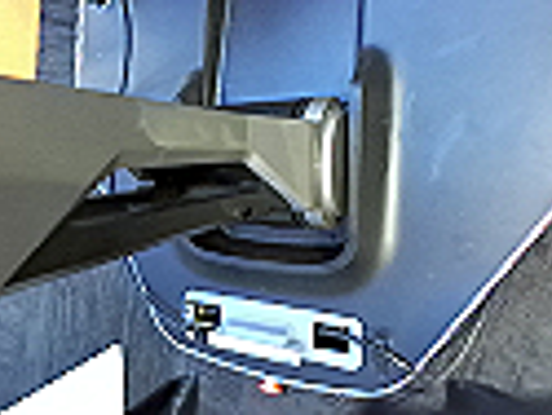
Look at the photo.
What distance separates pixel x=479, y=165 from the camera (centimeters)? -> 36.1 cm
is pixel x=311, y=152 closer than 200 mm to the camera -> nope
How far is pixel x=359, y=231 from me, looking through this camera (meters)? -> 0.397 m
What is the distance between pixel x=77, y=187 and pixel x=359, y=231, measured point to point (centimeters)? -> 30.3 cm
